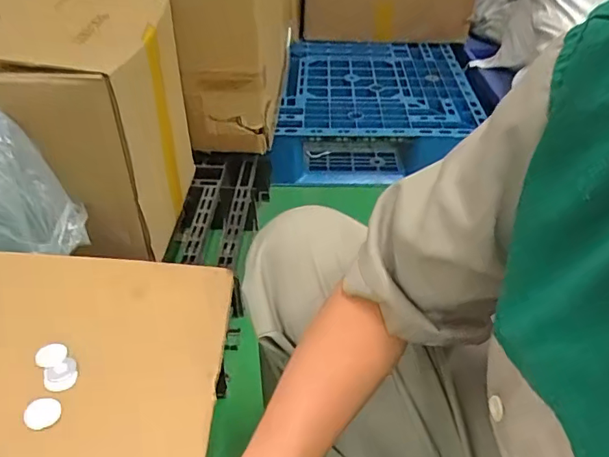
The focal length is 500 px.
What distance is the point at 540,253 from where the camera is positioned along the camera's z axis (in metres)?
0.257

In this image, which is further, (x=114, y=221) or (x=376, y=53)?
(x=376, y=53)

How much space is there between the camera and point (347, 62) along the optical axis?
61.43 inches

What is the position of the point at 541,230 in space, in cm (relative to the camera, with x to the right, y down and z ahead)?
(12.0, 0.1, 25.5)

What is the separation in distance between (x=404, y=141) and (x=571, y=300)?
3.371 feet

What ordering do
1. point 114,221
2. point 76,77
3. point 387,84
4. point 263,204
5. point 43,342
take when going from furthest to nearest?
point 387,84
point 263,204
point 114,221
point 76,77
point 43,342

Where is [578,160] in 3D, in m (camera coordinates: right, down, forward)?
(0.131, -0.033, 0.241)

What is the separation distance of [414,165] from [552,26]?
43.7 cm

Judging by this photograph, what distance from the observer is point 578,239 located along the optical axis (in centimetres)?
24.3

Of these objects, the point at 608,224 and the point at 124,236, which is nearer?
the point at 608,224

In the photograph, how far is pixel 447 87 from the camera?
4.552ft

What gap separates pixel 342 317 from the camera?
385mm

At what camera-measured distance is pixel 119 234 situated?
875 millimetres

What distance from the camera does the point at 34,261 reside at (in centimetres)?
54.1

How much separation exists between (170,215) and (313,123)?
44.6 centimetres

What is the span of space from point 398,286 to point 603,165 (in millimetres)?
172

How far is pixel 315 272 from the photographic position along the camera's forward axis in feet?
1.696

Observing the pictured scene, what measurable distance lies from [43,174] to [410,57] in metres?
1.213

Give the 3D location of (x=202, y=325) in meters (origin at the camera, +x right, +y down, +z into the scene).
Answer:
(-0.102, 0.097, 0.505)

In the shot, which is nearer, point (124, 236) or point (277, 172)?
point (124, 236)

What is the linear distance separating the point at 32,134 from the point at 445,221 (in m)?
0.637

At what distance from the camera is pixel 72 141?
731 mm

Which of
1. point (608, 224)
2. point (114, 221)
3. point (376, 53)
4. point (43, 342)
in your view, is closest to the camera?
point (608, 224)
